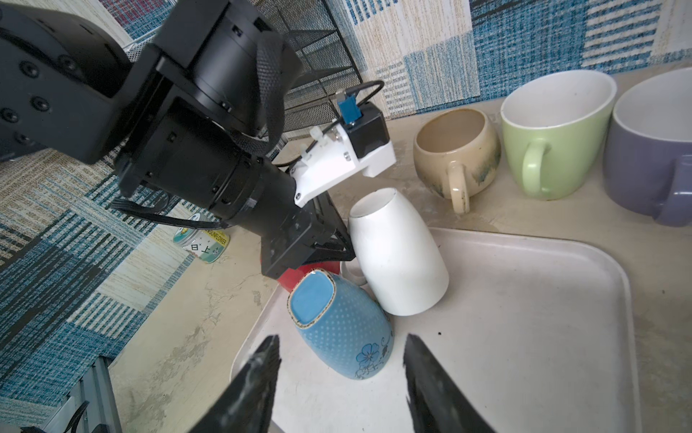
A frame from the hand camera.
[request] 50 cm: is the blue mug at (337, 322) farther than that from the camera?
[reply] no
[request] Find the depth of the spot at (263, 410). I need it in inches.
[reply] It's about 3.1 in away.
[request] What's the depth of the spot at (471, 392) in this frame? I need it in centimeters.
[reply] Approximately 21.0 cm.
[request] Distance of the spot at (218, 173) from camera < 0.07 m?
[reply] no
